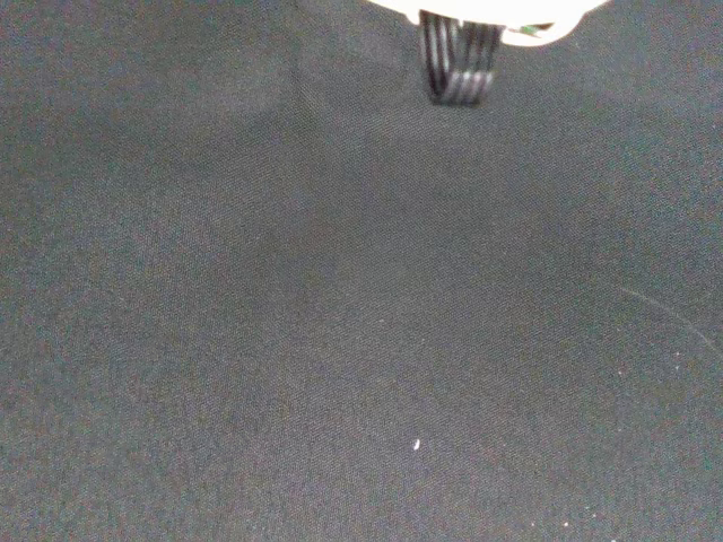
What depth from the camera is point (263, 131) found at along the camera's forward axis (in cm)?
22.1

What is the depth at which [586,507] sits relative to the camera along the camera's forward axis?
0.764ft

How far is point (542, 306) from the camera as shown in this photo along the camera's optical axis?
231mm

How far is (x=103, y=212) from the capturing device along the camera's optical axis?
217 mm

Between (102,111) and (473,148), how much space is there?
4.67 inches

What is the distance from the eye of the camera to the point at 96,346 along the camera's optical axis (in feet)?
0.713

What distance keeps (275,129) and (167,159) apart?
0.035m

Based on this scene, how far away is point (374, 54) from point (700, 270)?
0.132 metres

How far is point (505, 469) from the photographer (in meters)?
0.230

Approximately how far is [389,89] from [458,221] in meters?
0.049

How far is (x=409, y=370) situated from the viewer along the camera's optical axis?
22.7cm

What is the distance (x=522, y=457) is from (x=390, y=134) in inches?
4.56

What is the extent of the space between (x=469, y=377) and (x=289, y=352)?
60 millimetres

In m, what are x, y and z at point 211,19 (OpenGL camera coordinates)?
(-0.048, 0.080, -0.219)

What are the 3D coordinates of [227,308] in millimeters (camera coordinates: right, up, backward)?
(-44, -12, -221)

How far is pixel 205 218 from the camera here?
0.722ft

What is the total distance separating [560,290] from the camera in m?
0.232

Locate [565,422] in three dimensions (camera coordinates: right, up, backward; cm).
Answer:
(6.7, -5.1, -23.2)
